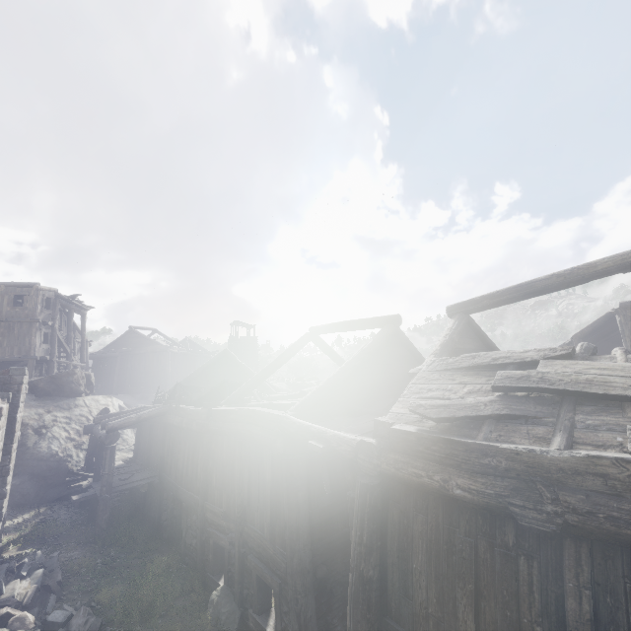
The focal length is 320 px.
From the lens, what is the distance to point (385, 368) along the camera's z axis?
10555 mm

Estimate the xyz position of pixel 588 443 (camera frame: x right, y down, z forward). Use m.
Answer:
(3.19, 1.49, 3.69)

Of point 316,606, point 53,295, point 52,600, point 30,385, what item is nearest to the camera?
point 316,606

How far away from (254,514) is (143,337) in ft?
124

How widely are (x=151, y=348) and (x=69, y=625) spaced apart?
3582cm

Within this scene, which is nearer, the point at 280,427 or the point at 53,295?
the point at 280,427

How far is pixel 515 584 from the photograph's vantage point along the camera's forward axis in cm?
375

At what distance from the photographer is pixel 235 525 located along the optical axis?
8.57 metres

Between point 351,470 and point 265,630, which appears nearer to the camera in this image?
point 351,470

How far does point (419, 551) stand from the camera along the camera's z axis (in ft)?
15.5

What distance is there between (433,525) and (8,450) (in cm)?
1475

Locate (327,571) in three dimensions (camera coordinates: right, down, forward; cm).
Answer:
(28, 582, 718)

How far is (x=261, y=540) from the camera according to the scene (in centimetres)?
766

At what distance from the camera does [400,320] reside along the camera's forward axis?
35.8 ft

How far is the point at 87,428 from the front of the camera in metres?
17.7

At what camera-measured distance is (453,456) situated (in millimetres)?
4496

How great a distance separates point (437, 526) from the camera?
457 centimetres

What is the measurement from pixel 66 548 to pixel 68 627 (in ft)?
19.1

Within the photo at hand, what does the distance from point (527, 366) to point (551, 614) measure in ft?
10.9

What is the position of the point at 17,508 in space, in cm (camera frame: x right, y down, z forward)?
(-1414, 914, 1496)

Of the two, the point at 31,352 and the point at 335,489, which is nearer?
the point at 335,489

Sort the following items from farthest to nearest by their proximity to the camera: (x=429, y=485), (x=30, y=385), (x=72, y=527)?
(x=30, y=385) → (x=72, y=527) → (x=429, y=485)

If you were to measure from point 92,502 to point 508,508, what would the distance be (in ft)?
55.6
